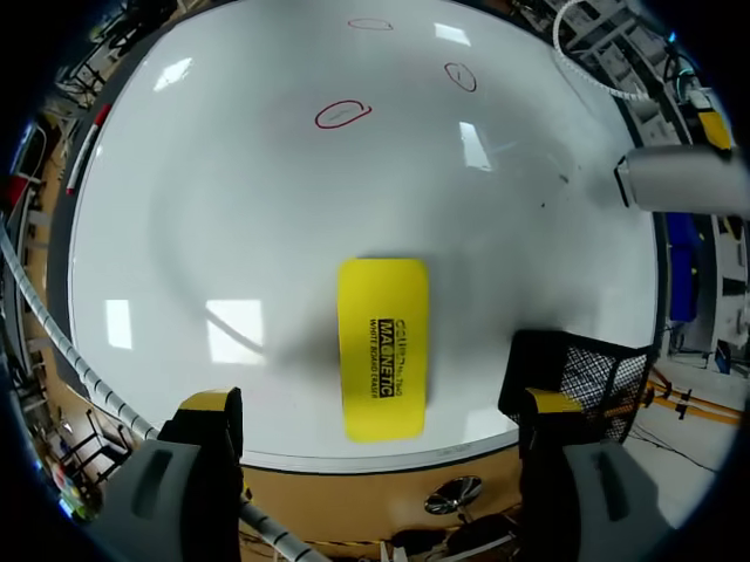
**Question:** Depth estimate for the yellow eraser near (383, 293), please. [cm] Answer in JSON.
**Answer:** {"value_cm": 13.0}

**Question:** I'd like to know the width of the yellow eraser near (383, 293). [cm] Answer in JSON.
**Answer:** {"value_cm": 4.8}

